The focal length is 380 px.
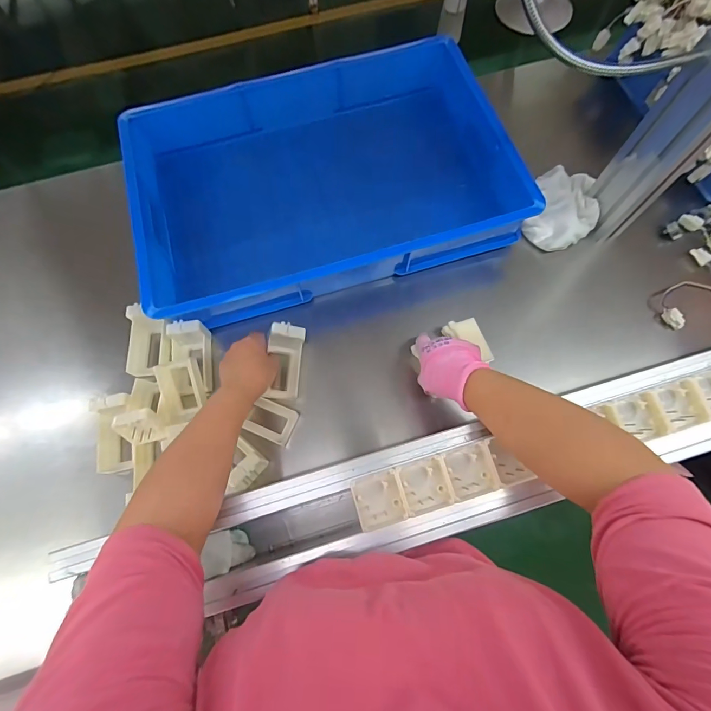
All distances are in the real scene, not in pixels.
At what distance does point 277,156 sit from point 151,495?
652 millimetres

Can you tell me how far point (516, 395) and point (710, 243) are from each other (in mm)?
576

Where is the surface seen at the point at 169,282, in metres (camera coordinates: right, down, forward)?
(-0.302, -0.120, 0.617)

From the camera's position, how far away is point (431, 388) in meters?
0.48

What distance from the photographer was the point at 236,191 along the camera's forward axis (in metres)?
0.71

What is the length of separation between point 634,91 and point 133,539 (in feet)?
3.52

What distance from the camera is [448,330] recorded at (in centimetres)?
58.3

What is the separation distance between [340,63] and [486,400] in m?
0.67

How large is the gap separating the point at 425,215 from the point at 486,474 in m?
0.48

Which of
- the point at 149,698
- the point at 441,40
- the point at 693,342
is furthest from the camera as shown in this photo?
the point at 441,40

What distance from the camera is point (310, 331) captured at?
2.374 ft

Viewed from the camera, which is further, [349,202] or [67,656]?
[349,202]

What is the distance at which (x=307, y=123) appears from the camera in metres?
0.75

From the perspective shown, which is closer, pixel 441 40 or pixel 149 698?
pixel 149 698

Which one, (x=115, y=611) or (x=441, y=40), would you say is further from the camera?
(x=441, y=40)

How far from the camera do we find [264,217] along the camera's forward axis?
2.308 ft

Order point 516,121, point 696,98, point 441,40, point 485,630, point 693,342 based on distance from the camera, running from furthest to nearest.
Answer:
point 516,121, point 441,40, point 693,342, point 696,98, point 485,630

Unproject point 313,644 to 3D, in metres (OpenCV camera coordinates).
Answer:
(-0.026, 0.180, 0.236)

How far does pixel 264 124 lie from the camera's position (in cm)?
74.1

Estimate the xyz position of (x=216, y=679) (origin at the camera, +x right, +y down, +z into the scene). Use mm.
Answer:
(-86, 200, 233)

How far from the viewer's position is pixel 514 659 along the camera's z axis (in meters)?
0.21

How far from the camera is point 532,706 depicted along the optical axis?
0.626ft

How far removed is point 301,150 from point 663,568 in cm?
79.1
